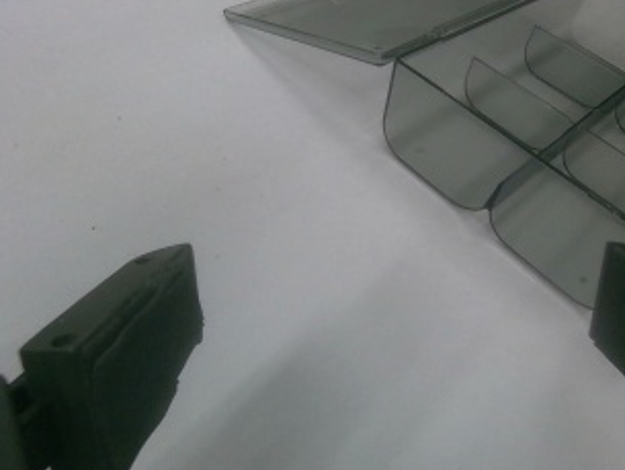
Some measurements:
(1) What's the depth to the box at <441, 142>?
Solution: The box at <441, 142> sits about 17.3 centimetres away.
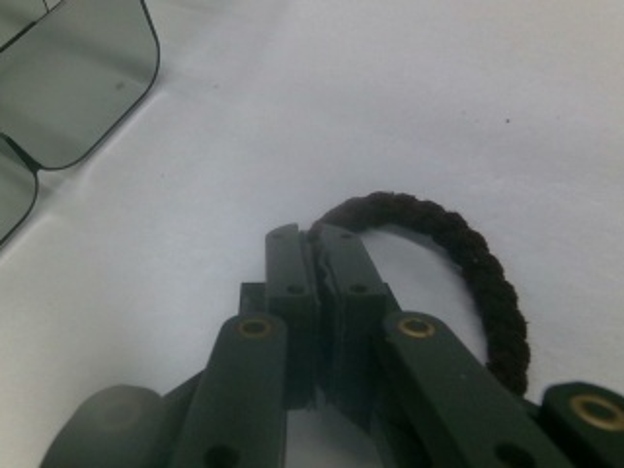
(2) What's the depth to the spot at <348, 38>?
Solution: The spot at <348, 38> sits about 15.9 centimetres away.
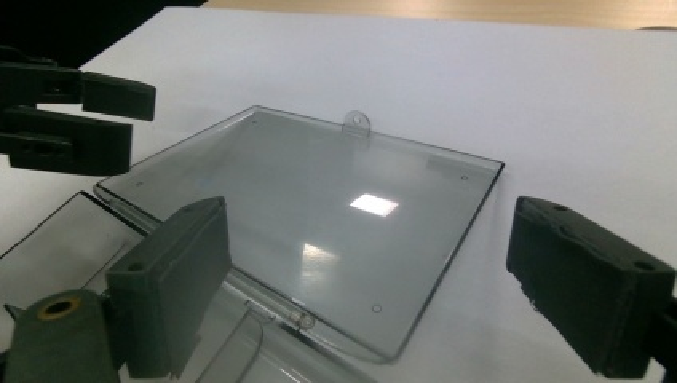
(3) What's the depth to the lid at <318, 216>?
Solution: The lid at <318, 216> sits about 19.0 centimetres away.
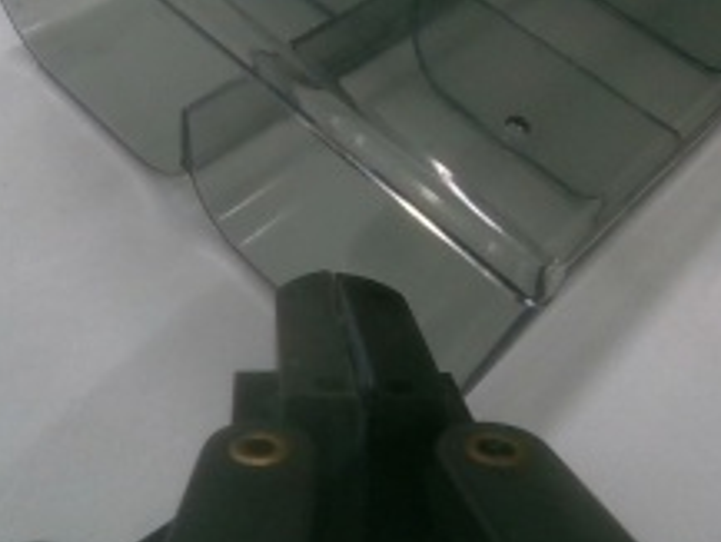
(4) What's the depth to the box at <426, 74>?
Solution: The box at <426, 74> sits about 16.3 centimetres away.
